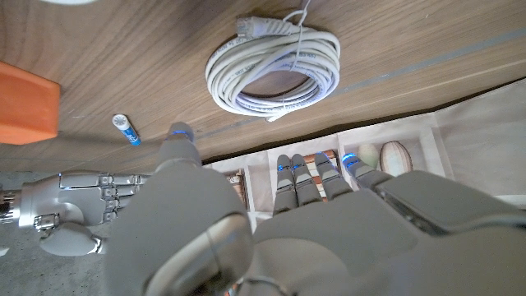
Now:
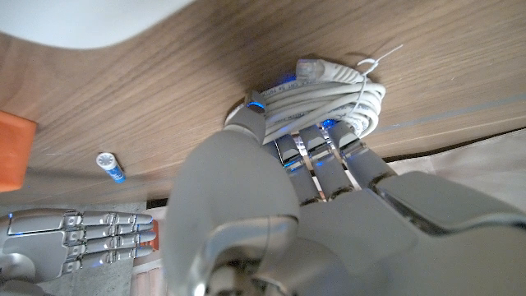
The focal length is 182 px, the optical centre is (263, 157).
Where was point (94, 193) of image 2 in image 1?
[119, 160]
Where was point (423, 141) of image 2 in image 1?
[423, 95]
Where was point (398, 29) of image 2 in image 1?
out of view
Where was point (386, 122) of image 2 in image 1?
[374, 72]
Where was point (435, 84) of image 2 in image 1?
[410, 23]
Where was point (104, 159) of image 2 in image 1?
[119, 120]
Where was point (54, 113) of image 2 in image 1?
[71, 74]
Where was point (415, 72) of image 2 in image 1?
[383, 11]
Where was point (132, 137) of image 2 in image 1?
[138, 97]
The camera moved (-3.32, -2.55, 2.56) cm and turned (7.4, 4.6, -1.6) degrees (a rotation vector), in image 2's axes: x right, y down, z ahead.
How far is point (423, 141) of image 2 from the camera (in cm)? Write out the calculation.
Match in image 1: (423, 95)
Lens distortion: small
Without the rotation = (423, 95) rotated by (-7.4, -4.6, 1.6) degrees = (396, 127)
Shift in x = 396 - 423 = -27 px
Pixels from centre = 396 - 263 = 133 px
Depth = (focal length × move right - pixels from centre × move ahead) / shift = (182 × (-3.32) - 133 × 2.56) / (-27) = (-604.24 - 340.48) / (-27) = -944.72 / (-27) = 35.0 cm
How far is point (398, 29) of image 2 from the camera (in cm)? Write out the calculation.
Match in image 1: out of view, so can't triangulate
Depth by eye ≈ 10.8 cm
